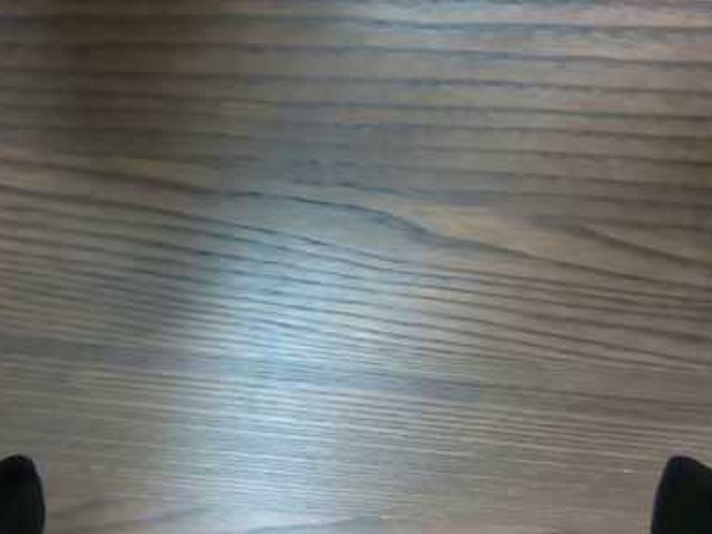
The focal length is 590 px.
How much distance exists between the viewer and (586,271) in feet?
0.67

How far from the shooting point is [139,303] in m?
0.20

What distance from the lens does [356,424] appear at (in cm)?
23.8

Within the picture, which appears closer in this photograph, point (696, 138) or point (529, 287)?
point (696, 138)

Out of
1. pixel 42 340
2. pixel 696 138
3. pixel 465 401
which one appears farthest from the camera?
pixel 465 401

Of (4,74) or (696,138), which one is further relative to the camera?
(696,138)

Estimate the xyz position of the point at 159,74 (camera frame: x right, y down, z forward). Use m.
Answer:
(-0.054, -0.053, 0.160)

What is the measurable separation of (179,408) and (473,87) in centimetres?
16.0

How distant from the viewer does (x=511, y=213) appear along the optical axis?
0.624ft

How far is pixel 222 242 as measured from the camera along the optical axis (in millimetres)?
189

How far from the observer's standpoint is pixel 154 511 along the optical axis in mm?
262

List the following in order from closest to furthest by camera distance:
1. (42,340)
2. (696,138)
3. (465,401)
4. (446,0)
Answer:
(446,0)
(696,138)
(42,340)
(465,401)

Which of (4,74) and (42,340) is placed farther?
(42,340)

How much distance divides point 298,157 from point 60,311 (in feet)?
0.33

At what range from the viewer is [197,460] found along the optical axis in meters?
0.24

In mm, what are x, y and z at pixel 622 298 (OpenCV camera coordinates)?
(95, 11, 212)

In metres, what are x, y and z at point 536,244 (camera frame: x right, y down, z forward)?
(0.060, -0.007, 0.197)

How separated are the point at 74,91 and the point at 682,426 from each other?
26.3 centimetres

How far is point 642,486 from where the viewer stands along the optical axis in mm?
271

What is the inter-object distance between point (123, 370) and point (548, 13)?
184 millimetres

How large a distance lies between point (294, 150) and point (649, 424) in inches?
7.48

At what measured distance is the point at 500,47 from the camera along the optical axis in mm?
163

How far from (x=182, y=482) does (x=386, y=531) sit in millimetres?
100
